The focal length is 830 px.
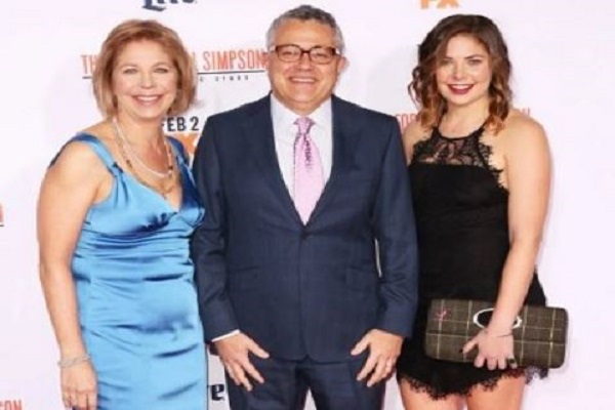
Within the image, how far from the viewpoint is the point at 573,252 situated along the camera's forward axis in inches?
118

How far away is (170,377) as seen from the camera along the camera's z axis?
2.13 metres

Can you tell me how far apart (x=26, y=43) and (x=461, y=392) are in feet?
5.74

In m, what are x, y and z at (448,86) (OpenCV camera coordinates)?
(0.38, -0.32, 2.22)

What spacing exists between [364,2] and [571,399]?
5.43ft

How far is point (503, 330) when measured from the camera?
6.96 ft

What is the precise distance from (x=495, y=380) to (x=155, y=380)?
0.89 m

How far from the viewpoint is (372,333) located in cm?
220

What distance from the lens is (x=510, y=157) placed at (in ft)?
6.93

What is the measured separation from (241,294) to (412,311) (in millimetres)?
455

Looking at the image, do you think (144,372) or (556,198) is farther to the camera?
(556,198)

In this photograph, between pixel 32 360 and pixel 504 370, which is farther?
pixel 32 360

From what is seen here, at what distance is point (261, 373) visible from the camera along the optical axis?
220 centimetres

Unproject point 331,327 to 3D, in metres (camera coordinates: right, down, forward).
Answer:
(0.06, 0.32, 2.17)

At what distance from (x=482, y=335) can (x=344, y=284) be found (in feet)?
1.25

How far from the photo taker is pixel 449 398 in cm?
224

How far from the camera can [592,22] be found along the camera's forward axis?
289 cm

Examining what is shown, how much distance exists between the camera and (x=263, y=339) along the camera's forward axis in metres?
2.19

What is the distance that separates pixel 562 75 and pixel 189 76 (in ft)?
4.57

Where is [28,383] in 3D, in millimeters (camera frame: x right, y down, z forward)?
(-974, 624, 2885)
